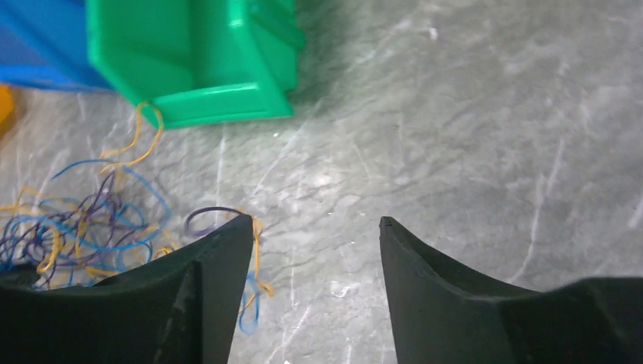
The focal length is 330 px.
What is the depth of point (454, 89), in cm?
20.5
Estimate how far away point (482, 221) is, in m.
0.202
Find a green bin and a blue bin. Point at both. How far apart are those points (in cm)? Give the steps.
Green bin: at (195, 56), depth ≈ 27.6 cm
Blue bin: at (43, 32), depth ≈ 22.1 cm
Offset across the image ≈ 8.1 cm
Depth offset = 27.6 − 22.1 = 5.5 cm
Distance = √(offset across the image² + depth offset²) = √(8.1² + 5.5²) = 9.8 cm
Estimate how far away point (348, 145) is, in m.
0.232
